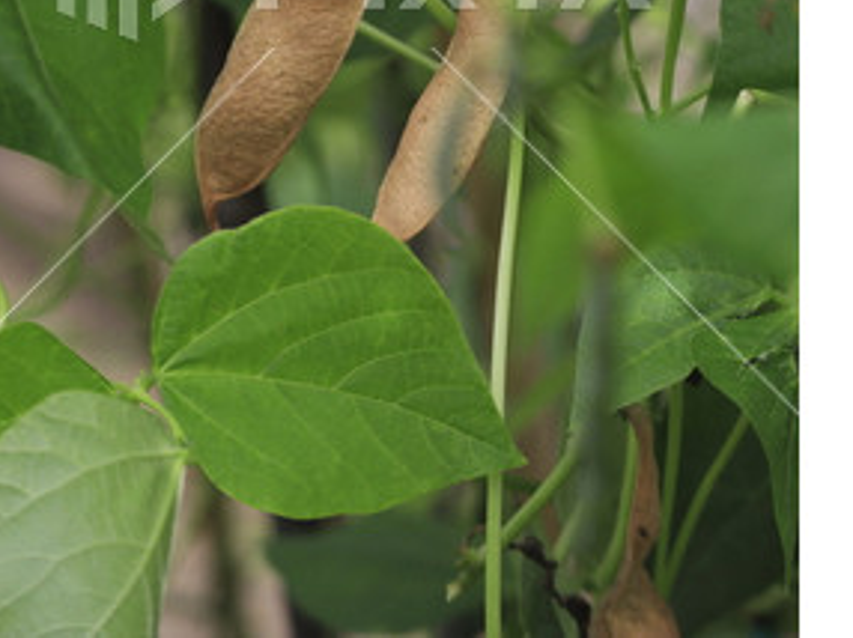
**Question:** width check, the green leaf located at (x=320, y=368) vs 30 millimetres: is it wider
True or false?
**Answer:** True

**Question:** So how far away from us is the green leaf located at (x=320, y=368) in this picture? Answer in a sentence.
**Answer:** From where the picture was taken, the green leaf located at (x=320, y=368) is about 19.0 inches away.

